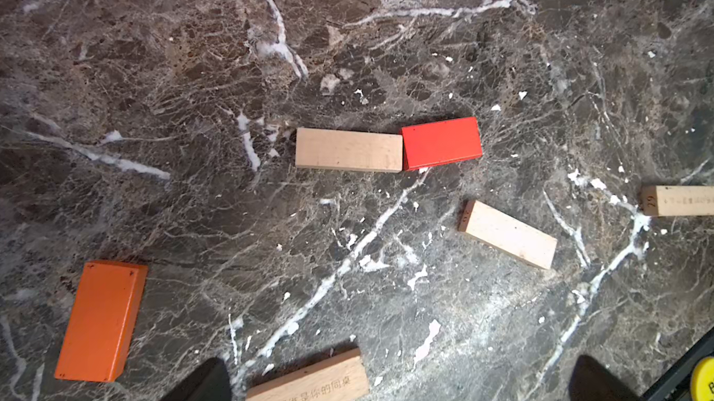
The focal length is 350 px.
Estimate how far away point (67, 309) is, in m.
0.21
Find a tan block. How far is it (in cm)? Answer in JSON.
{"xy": [349, 149], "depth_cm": 24.7}
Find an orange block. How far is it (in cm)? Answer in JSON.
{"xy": [101, 321], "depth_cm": 20.2}
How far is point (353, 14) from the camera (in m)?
0.27
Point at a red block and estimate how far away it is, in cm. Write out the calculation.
Location: (441, 142)
Endpoints: (403, 149), (480, 136)
Size in the image = sqrt((480 - 403)^2 + (149 - 136)^2) = 78 px
Actual size: about 6.1 cm
Distance = focal length * actual size / size in the image = 350 * 6.1 / 78 = 27.4 cm
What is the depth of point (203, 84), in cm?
24.3
